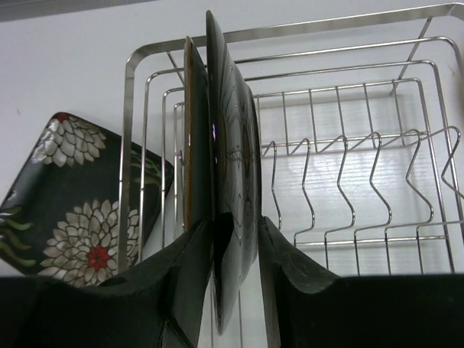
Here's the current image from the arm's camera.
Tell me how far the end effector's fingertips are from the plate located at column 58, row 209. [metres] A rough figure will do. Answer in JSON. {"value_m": 0.32}
